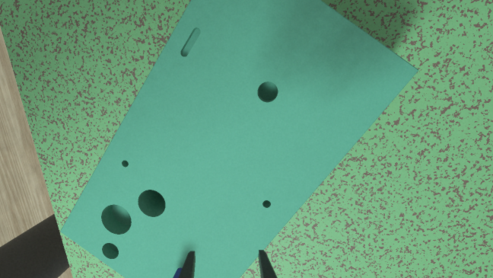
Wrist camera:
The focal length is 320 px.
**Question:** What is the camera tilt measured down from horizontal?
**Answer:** 78°

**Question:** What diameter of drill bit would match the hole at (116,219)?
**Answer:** 2 cm

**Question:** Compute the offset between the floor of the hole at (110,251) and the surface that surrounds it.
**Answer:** 1 cm

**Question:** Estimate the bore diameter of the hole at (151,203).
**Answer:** 2 cm

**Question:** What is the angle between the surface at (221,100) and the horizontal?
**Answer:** 0°

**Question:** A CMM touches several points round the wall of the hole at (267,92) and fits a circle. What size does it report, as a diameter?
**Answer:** 1 cm

